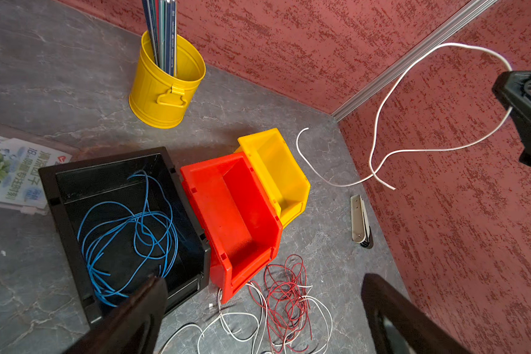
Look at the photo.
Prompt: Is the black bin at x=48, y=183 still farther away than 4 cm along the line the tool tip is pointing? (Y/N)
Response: Y

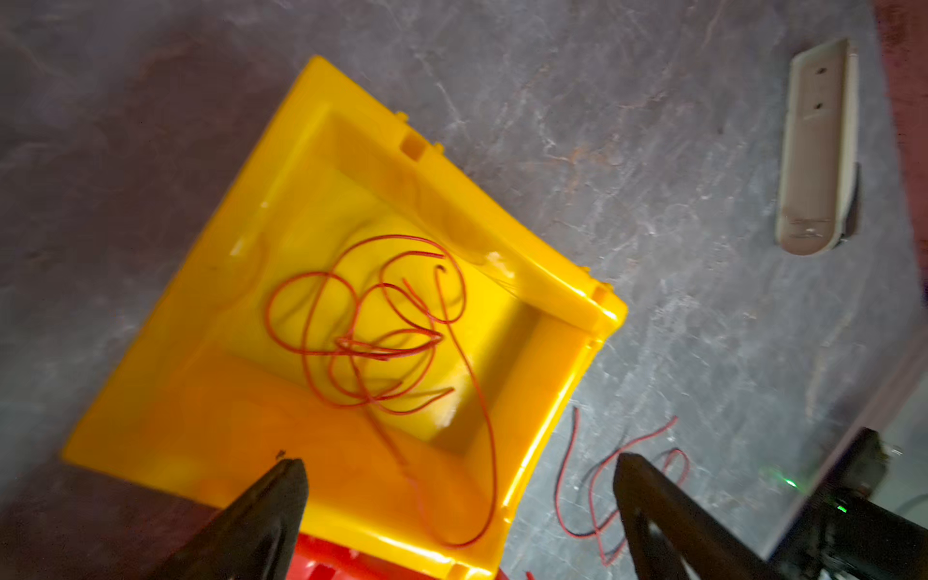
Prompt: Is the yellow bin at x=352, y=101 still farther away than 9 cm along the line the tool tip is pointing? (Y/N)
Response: N

